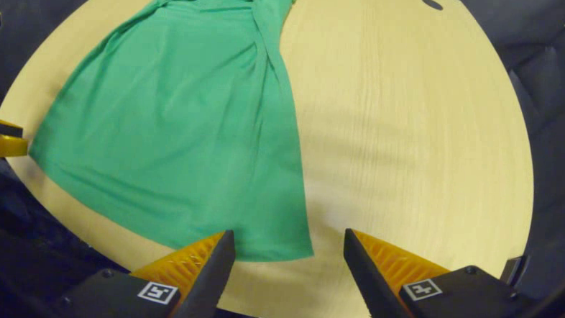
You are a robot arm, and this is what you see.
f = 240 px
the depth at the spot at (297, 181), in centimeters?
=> It's about 19.2 centimeters away.
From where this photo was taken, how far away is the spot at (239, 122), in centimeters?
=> 20.5 centimeters, roughly.
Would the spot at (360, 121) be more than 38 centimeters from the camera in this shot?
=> No
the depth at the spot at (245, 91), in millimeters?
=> 215 millimeters from the camera.
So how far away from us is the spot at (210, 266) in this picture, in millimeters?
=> The spot at (210, 266) sits about 105 millimeters away.
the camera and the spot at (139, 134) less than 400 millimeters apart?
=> Yes
